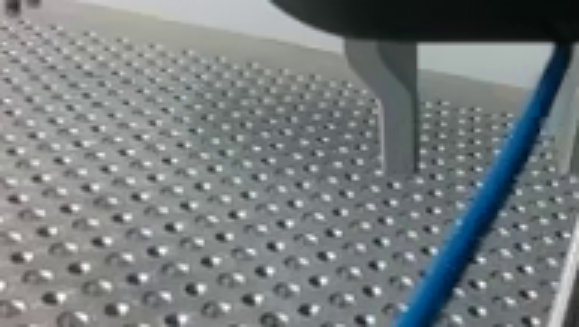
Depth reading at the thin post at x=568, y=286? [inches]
8.6
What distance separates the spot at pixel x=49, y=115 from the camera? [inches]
17.7
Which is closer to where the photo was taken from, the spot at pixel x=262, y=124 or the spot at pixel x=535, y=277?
spot at pixel x=535, y=277
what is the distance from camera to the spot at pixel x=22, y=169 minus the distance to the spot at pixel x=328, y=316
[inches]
3.2
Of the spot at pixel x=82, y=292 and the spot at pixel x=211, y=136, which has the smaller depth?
spot at pixel x=82, y=292
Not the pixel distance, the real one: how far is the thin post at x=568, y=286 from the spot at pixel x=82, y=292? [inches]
6.5
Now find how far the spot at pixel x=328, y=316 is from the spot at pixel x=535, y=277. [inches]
3.7
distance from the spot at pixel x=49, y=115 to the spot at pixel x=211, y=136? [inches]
2.9
